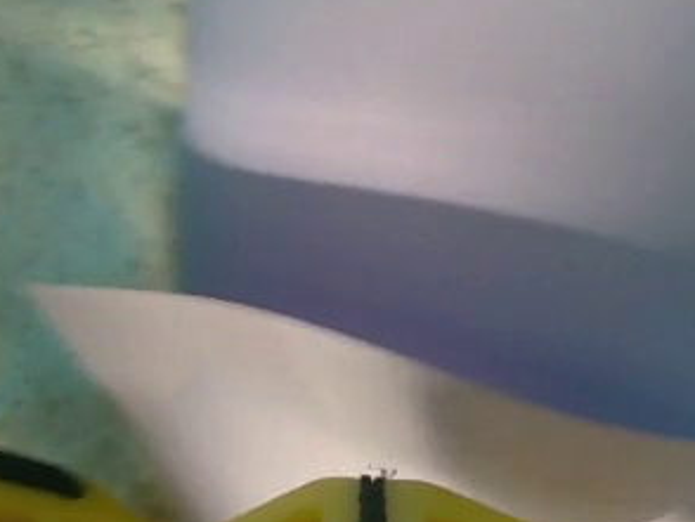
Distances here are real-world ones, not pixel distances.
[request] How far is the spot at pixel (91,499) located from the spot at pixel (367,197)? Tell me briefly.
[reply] Close to 7.4 cm.
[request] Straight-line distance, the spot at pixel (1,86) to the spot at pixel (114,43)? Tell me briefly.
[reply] 3.6 cm or so.
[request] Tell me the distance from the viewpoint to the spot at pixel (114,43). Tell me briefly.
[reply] 14.3 cm.
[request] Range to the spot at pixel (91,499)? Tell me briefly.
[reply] Roughly 15.4 cm.
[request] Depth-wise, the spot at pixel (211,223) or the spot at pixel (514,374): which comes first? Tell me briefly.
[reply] The nearer one is the spot at pixel (514,374).
